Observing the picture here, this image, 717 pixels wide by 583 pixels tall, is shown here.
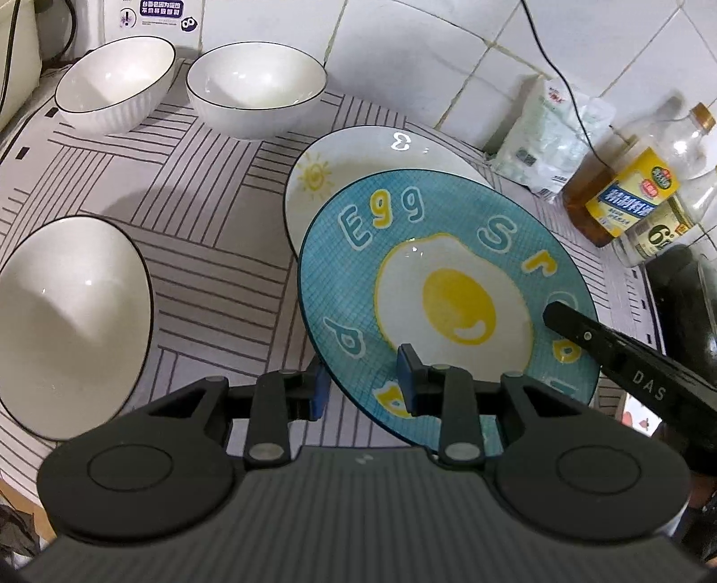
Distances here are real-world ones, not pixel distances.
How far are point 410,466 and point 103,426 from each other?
0.236 feet

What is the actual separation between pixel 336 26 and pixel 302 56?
5.8cm

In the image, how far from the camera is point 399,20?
25.5 cm

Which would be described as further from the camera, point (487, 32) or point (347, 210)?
point (487, 32)

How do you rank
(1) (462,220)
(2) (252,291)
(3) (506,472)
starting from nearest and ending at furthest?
(3) (506,472) < (2) (252,291) < (1) (462,220)

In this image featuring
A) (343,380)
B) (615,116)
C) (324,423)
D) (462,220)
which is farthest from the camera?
(615,116)

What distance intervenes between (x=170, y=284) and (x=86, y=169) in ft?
0.476

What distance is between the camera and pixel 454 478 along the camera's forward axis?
5.3 cm

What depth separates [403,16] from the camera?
25.1cm

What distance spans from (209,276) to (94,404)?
116mm

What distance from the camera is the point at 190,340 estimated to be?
0.605ft

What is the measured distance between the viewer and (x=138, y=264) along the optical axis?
0.139 m

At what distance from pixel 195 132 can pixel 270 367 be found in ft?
0.698

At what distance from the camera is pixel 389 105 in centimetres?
35.0

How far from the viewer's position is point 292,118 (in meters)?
0.231

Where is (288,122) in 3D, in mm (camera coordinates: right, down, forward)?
(-56, -120, 233)

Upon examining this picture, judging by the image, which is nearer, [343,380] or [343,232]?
[343,380]

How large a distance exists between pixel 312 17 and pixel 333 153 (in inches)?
6.58

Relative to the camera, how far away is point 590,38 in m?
0.217

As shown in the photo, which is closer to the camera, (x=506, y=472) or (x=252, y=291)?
(x=506, y=472)

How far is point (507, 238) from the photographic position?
0.232 metres

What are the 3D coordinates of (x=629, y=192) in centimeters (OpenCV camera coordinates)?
(32.8, -10.8, 30.5)

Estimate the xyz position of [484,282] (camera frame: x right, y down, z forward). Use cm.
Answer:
(8.6, 0.1, 22.5)
